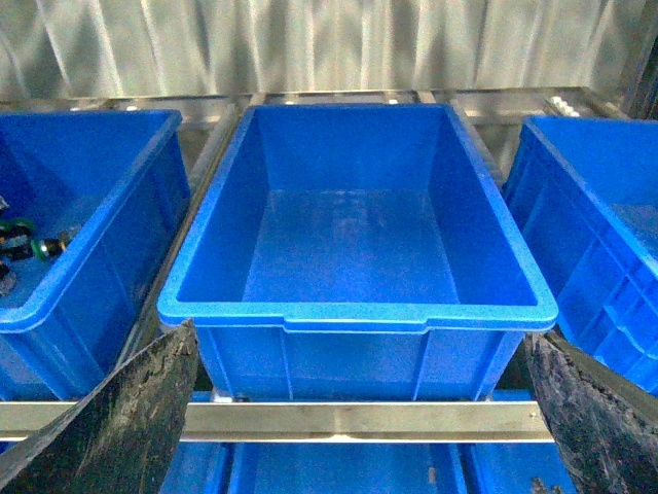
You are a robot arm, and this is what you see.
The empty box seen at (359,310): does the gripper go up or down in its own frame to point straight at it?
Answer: down
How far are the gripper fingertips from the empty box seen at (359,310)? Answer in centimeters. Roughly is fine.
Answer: 25 cm
